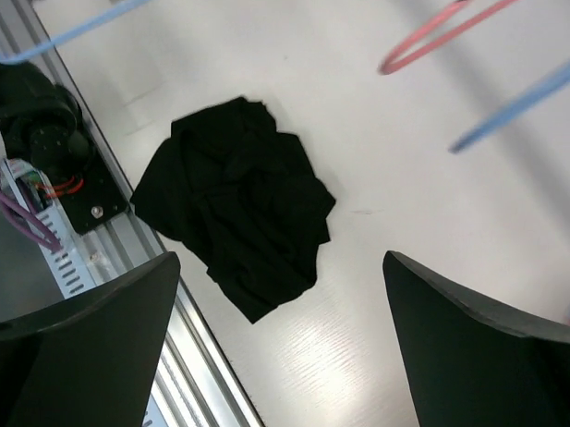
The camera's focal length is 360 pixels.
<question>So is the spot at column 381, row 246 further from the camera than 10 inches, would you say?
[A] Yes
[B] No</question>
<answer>[A] Yes</answer>
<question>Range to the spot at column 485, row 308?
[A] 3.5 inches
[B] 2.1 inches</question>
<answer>[A] 3.5 inches</answer>
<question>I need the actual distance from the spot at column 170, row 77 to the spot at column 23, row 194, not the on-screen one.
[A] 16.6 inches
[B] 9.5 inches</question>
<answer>[B] 9.5 inches</answer>
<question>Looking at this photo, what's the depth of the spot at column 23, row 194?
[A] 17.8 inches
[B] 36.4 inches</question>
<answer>[A] 17.8 inches</answer>
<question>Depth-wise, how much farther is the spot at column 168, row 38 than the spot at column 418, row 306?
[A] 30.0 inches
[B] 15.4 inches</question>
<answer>[B] 15.4 inches</answer>
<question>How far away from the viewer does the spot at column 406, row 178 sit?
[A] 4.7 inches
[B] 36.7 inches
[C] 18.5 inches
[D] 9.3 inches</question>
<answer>[C] 18.5 inches</answer>
